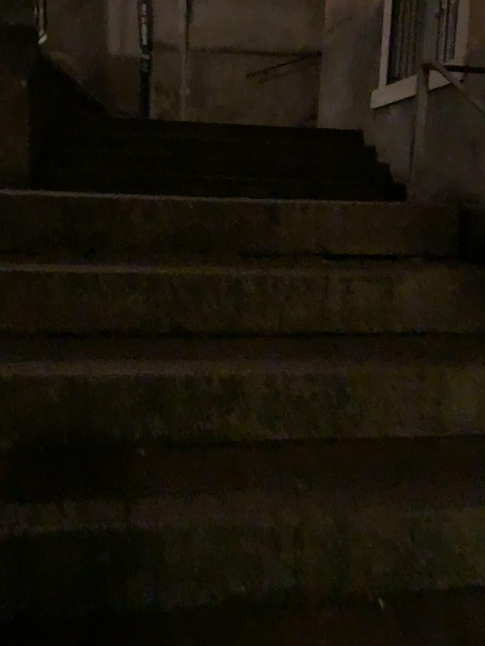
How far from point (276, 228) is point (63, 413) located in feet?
3.12

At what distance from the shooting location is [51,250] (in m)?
1.79

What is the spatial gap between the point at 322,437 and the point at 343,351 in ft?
0.80

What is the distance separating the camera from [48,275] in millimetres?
1572

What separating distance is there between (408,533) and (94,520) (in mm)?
555

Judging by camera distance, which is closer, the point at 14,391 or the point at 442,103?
the point at 14,391

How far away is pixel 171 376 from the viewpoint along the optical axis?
138 centimetres

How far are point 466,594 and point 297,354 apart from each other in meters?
0.61

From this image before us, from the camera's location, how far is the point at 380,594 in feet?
3.98

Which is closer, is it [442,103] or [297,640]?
[297,640]

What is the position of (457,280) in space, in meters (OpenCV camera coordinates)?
(0.60, -0.12, 1.83)

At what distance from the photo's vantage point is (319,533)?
115cm

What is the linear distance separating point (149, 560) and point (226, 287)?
0.76 meters

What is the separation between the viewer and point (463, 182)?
13.0ft

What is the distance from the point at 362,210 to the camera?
2116mm

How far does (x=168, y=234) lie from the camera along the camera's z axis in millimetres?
1922

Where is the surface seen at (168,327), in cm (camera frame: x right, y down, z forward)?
(-19, 1, 165)

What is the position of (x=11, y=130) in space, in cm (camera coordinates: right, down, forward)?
(-114, -95, 317)

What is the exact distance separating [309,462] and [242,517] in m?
0.28

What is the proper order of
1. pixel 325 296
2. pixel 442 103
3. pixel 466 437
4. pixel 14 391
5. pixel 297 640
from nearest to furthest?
pixel 297 640, pixel 14 391, pixel 466 437, pixel 325 296, pixel 442 103

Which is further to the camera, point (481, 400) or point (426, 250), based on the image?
point (426, 250)

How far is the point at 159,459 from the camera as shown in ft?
4.41

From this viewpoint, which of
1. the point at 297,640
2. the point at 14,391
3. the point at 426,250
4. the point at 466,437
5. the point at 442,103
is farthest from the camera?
the point at 442,103
